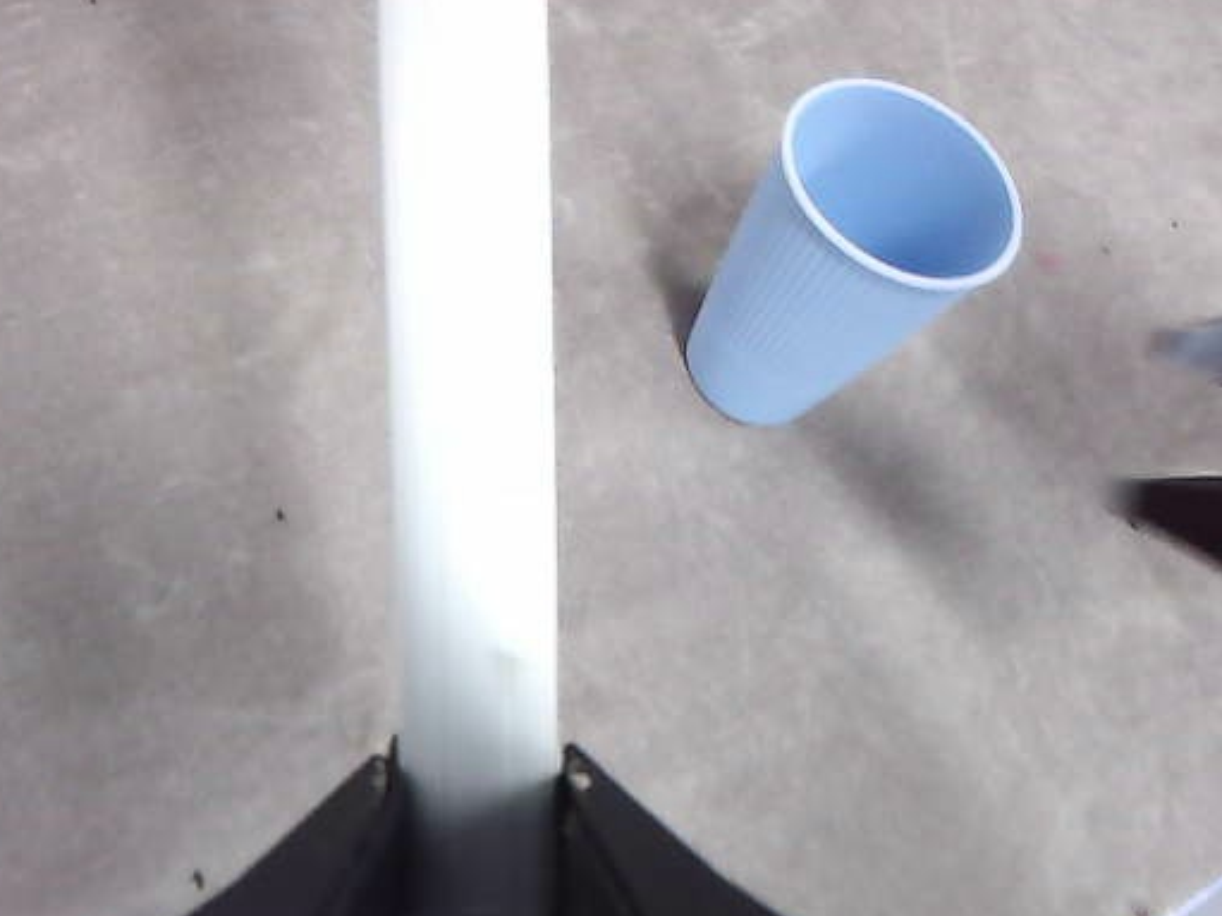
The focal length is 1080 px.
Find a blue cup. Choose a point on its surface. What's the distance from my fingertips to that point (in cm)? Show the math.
Where the fingertips would meet: at (479, 783), depth ≈ 13.3 cm
Blue cup: at (883, 214), depth ≈ 39.3 cm
Ahead = object depth − fingertip depth = 39.3 − 13.3 = 26.0 cm
Right of the fingertips ≈ 14.5 cm
Down from the fingertips ≈ -15.3 cm
Straight-line distance = √(ahead² + right² + down²) = √(26.0² + 14.5² + (-15.3)²) = 33.5 cm
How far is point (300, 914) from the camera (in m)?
0.091
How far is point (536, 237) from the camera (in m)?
0.114
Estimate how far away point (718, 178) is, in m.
0.486
